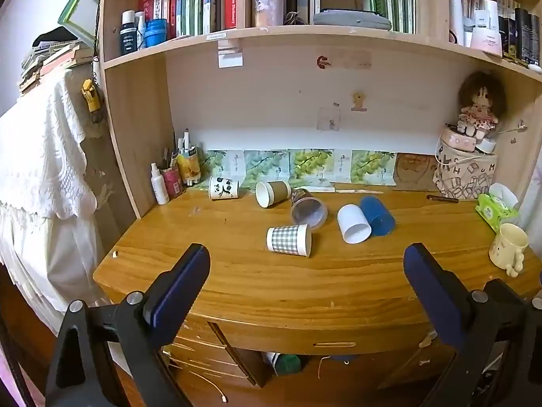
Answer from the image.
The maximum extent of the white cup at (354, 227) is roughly 95 millimetres.
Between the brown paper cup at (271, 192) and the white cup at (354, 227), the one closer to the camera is the white cup.
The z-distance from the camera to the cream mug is 392 millimetres.
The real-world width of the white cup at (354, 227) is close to 62 millimetres.
